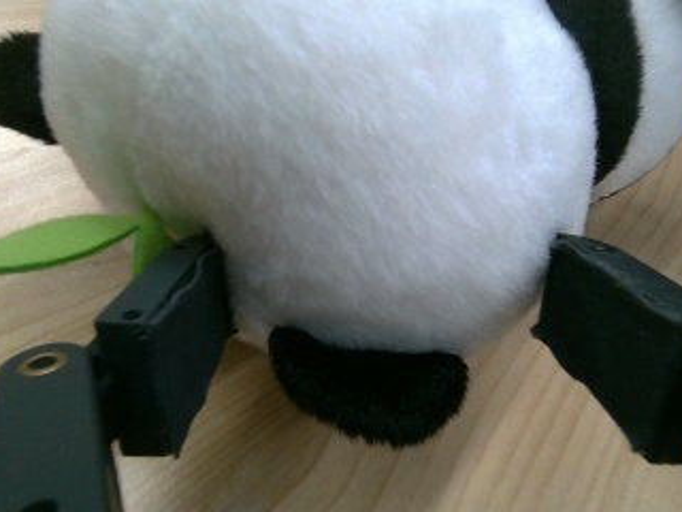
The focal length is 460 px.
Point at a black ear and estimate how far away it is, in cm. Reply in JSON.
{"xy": [386, 395], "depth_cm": 8.1}
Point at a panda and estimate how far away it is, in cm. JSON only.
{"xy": [384, 139], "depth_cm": 7.3}
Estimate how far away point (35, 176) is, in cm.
16.6
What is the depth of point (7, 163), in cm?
16.7
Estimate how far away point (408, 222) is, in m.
0.076
